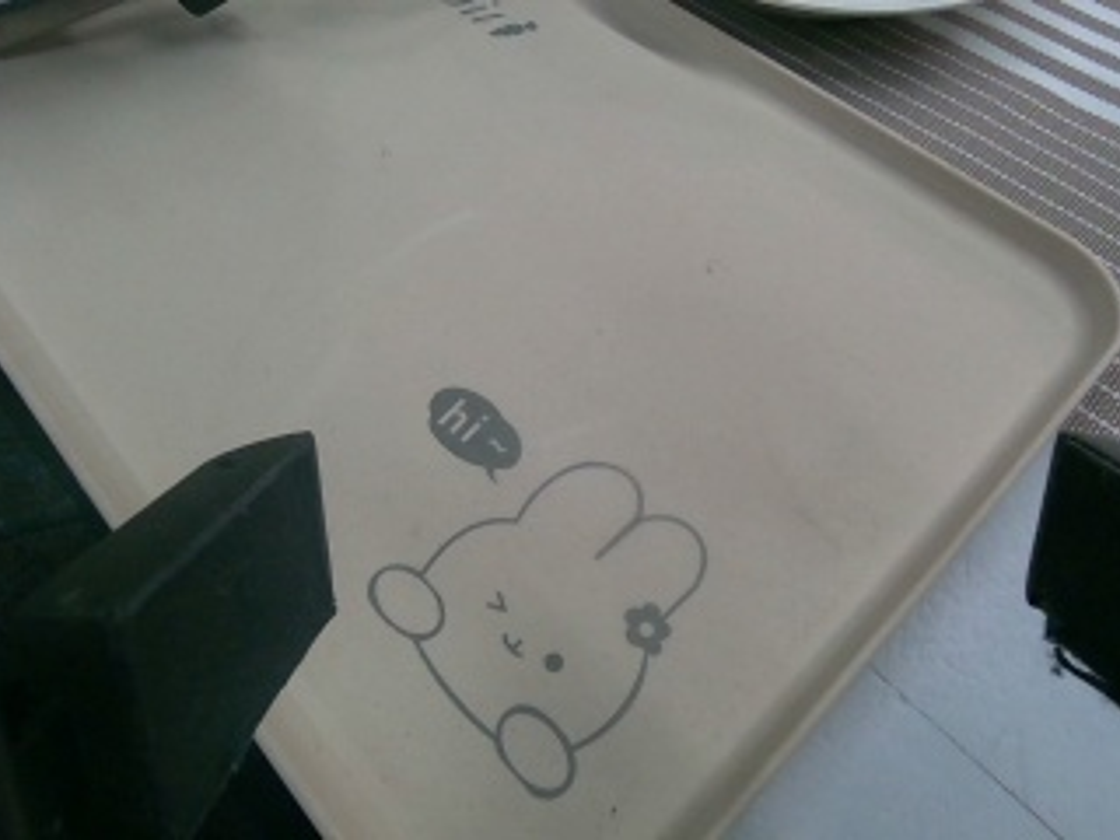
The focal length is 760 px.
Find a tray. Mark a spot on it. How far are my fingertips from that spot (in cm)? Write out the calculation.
Where the fingertips would meet: at (667, 463), depth: about 11.2 cm
Tray: at (677, 351), depth: about 22.9 cm
Forward = object depth - fingertip depth = 22.9 - 11.2 = 11.7 cm
Right of the fingertips: about 1.2 cm
Down from the fingertips: about -2.7 cm
Total distance = sqrt(forward^2 + right^2 + down^2) = sqrt(11.7^2 + 1.2^2 + (-2.7)^2) = 12.1 cm
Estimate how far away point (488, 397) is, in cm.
21.8
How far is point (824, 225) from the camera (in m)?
0.258
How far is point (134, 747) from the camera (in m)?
0.060
